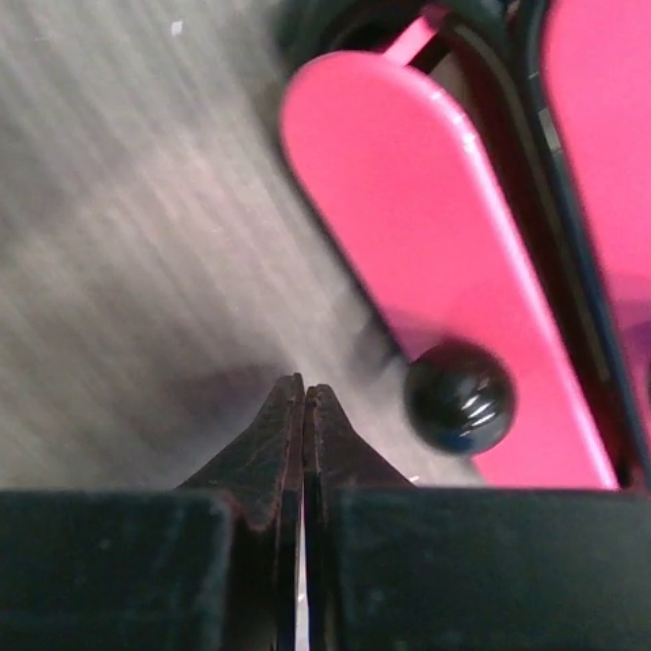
Starting at the middle of the photo, does the path to the glossy black knob head towards or away from the right border?
towards

Which side of the image has the glossy black knob in it, right or left?
right

